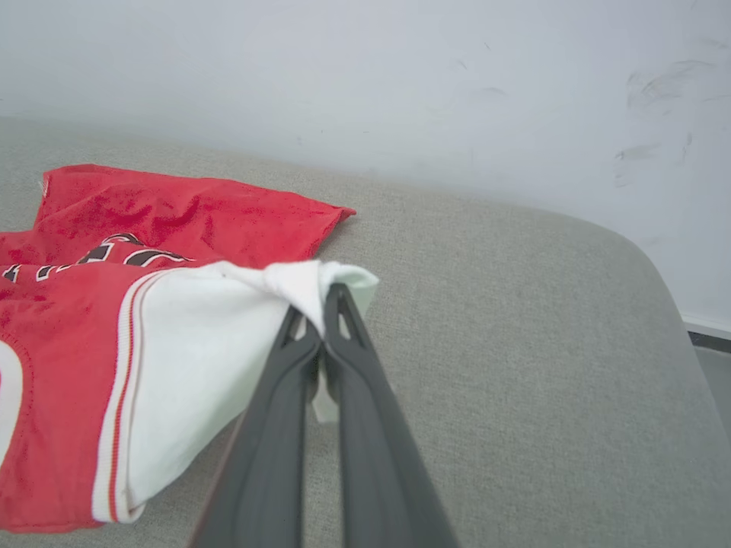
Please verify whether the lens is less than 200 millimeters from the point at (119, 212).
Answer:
Nope
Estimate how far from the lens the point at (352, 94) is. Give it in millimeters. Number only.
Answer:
539
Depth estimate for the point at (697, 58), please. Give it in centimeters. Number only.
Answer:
44.7
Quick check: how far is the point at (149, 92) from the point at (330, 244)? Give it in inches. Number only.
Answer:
19.0
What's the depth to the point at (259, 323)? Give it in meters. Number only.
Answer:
0.112
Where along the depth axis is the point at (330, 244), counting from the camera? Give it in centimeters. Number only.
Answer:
36.9
